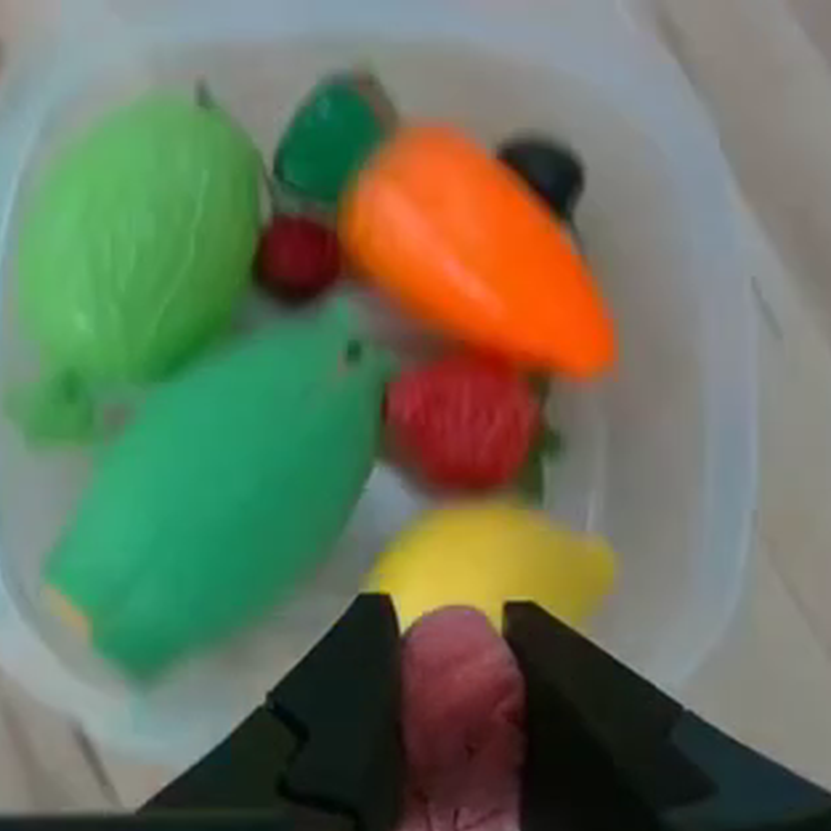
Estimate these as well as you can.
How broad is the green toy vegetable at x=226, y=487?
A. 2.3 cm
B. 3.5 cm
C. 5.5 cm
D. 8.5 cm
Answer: C
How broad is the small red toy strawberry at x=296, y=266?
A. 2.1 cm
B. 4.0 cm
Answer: A
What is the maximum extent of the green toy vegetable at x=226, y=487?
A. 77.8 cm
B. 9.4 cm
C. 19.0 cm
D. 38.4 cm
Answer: B
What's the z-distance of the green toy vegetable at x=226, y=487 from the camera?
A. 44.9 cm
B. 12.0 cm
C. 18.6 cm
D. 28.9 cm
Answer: C
